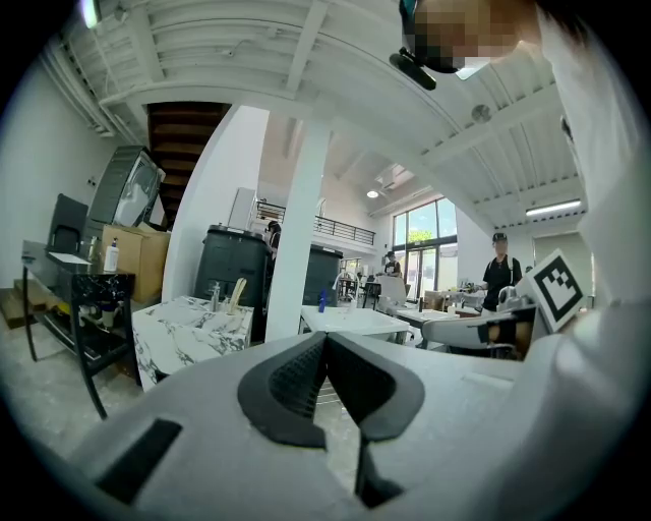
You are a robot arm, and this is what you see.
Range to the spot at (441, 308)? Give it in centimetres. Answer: Close to 397.2 cm.
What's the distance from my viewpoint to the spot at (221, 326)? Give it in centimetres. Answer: 70.9 cm.
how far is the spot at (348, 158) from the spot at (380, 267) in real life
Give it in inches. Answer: Around 199.0 in.
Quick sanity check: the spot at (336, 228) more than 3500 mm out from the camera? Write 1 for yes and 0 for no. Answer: 1
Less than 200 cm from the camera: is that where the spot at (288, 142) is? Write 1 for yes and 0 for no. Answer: 0
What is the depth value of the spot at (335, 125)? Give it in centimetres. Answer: Roughly 132.5 cm.
